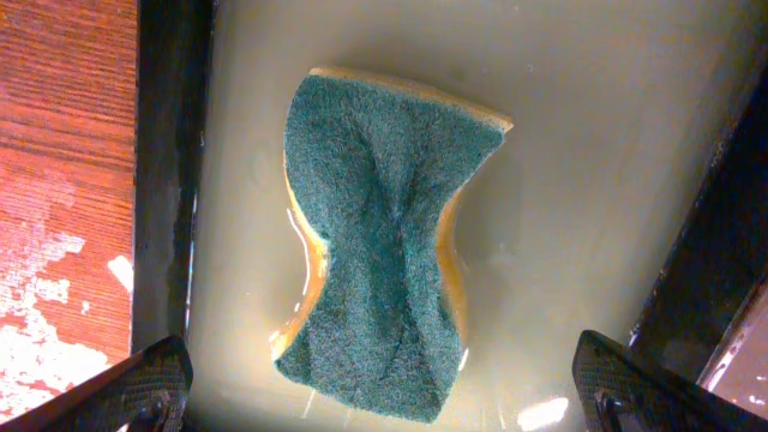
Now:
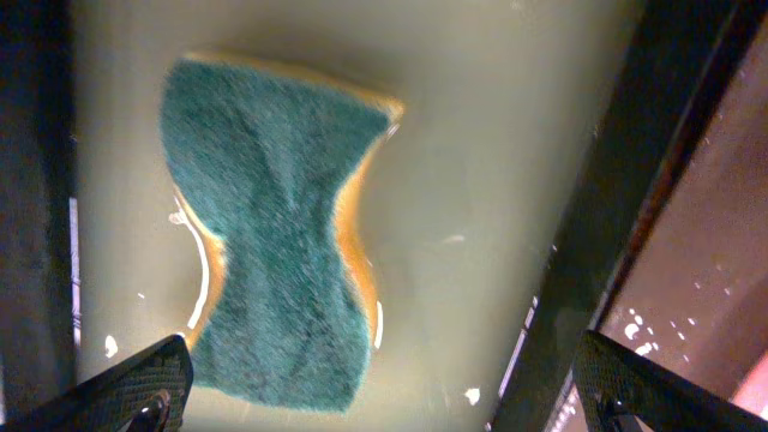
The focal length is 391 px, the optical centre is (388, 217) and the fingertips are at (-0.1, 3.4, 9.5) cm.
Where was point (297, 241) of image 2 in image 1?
[397, 249]
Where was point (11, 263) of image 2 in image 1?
[147, 253]
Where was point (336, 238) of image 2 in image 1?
[436, 248]
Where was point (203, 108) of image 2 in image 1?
[325, 120]
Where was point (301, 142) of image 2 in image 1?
[413, 154]
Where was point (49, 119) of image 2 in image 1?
[188, 128]
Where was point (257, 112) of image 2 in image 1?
[374, 124]
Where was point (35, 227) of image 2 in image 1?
[166, 222]
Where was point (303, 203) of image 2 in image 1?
[407, 212]
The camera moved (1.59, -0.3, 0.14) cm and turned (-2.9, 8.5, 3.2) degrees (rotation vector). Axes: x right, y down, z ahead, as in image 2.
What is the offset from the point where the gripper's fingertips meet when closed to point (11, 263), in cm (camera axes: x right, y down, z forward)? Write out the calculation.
Same point in image 1: (147, 253)
Lens distortion: small
With the camera's turn undone = (147, 253) rotated by (2.9, -8.5, -3.2) degrees = (62, 253)
Parallax in x = 62 - 11 = 51 px
Pixels from centre = 62 - 388 = -326 px
Depth = (focal length × move right - pixels from centre × move ahead) / parallax = (391 × 1.59 - (-326) × 0.14) / 51 = (621.69 - (-45.64)) / 51 = 667.33 / 51 = 13.1 cm
Right of the camera ≈ -12.8 cm
Down from the camera ≈ 1.6 cm
Offset = (right, down, depth) - fingertips = (-12.8, 1.6, 13.1) - (-0.1, 3.4, 9.5) = (-12.7, -1.8, 3.6) cm
Between the fingers? no
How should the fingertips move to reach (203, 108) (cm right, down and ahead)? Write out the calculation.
Same point in image 1: (325, 120)
Lens distortion: small
With the camera's turn undone = (325, 120) rotated by (2.9, -8.5, -3.2) degrees = (256, 100)
Parallax in x = 256 - 203 = 53 px
Pixels from centre = 256 - 388 = -132 px
Depth = (focal length × move right - pixels from centre × move ahead) / parallax = (391 × 1.59 - (-132) × 0.14) / 53 = (621.69 - (-18.48)) / 53 = 640.17 / 53 = 12.1 cm
Right of the camera = (x - centre x) × depth / focal length = (203 - 388) × 12.1 / 391 = -5.7 cm
Down from the camera = (y - centre y) × depth / focal length = (108 - 217) × 12.1 / 391 = -3.4 cm
Offset = (right, down, depth) - fingertips = (-5.7, -3.4, 12.1) - (-0.1, 3.4, 9.5) = (-5.6, -6.8, 2.6) cm
Between the fingers? no
